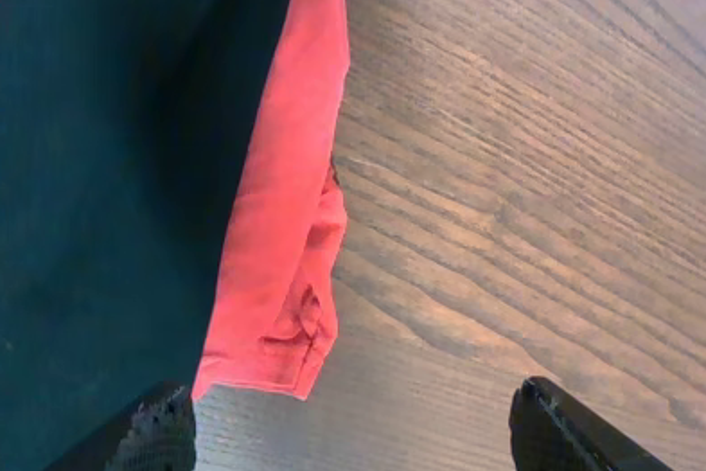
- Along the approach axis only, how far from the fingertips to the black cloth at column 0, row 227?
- 96mm.
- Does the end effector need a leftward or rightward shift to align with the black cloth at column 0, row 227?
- Left.
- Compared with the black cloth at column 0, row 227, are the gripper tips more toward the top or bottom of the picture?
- Bottom.
